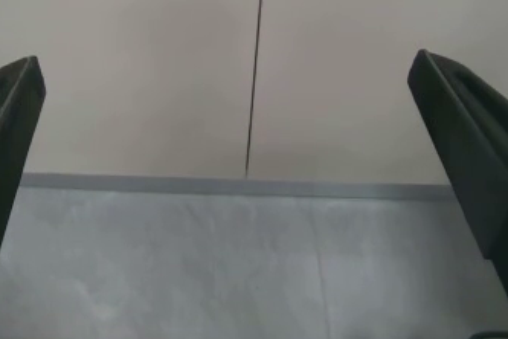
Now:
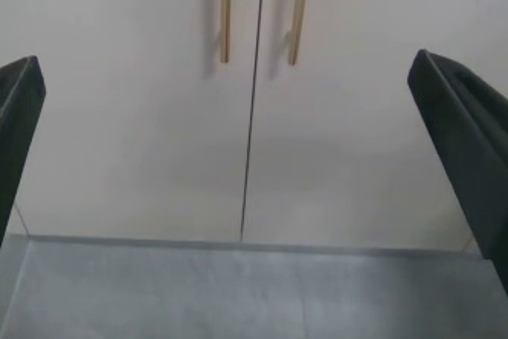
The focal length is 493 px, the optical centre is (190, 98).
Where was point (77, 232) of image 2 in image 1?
[56, 167]
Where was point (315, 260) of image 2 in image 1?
[330, 206]
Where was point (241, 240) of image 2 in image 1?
[247, 176]
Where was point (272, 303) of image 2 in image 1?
[282, 251]
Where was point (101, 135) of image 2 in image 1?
[80, 29]
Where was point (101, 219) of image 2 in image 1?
[84, 148]
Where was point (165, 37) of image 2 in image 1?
out of view
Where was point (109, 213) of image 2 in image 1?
[92, 139]
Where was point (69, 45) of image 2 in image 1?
out of view
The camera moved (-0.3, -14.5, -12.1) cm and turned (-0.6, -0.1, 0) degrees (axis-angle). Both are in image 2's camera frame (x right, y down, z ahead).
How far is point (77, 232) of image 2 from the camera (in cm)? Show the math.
In image 1: (56, 167)
Lens distortion: small
With the camera's turn undone = (56, 167) rotated by (0.6, 0.1, 0) degrees = (57, 162)
Disparity in y = 162 - 232 = -70 px
Pixels from centre = 162 - 98 = 64 px
Depth = (focal length * move down - pixels from centre * move ahead) / disparity = (493 * (-14.5) - 64 * (-12.1)) / (-70) = (-7148.5 - (-774.4)) / (-70) = -6374.1 / (-70) = 91.1 cm
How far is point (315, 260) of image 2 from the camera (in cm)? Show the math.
In image 1: (330, 206)
Lens distortion: small
With the camera's turn undone = (330, 206) rotated by (0.6, 0.1, 0) degrees = (331, 201)
Disparity in y = 201 - 260 = -59 px
Pixels from centre = 201 - 98 = 103 px
Depth = (focal length * move down - pixels from centre * move ahead) / disparity = (493 * (-14.5) - 103 * (-12.1)) / (-59) = (-7148.5 - (-1246.3)) / (-59) = -5902.2 / (-59) = 100.0 cm
